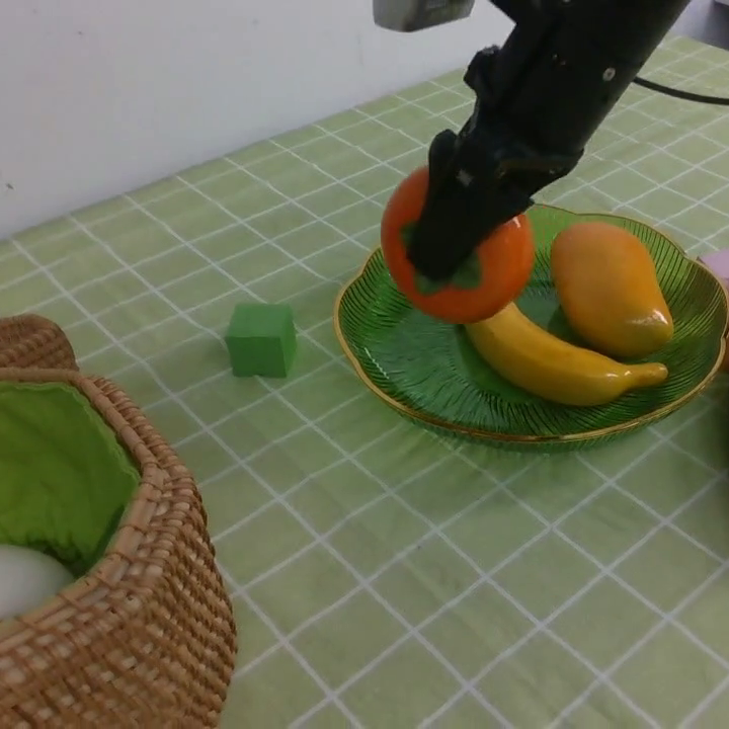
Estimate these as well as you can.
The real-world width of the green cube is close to 4.1 cm.
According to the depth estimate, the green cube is 53.7 cm from the camera.
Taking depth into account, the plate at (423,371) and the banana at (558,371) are 8.7 cm apart.
